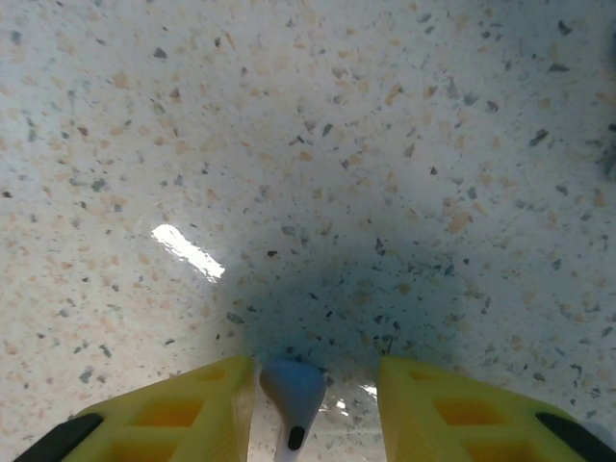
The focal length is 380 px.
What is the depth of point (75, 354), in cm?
10.3
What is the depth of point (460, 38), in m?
0.078
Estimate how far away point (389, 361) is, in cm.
8.6
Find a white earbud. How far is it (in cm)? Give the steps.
Location: (294, 385)
Endpoints: (288, 360), (304, 442)
Size in pixels = √((304 - 288)² + (442 - 360)²) = 84 px
True size ≈ 1.9 cm
Depth = focal length · true size / size in pixels = 380 · 1.9 / 84 = 8.6 cm
